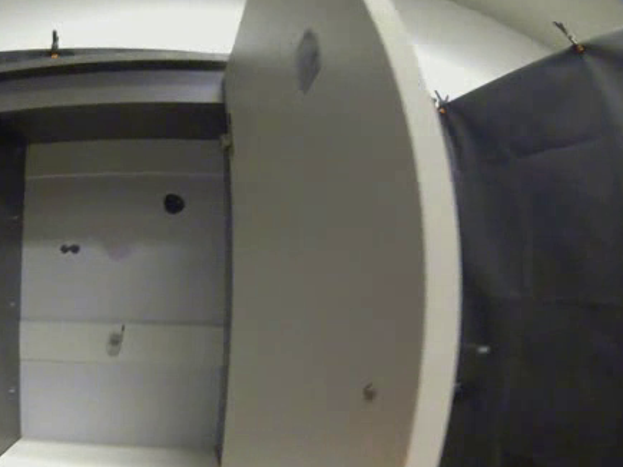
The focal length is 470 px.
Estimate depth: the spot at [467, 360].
107.4 cm.

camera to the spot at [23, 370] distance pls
61.9 cm.

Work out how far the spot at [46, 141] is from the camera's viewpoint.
68.4 cm.

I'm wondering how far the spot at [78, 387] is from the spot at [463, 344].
88.4 cm.

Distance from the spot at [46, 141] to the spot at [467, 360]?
103.3 cm.

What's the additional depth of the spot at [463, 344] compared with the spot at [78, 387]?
45.9 cm.

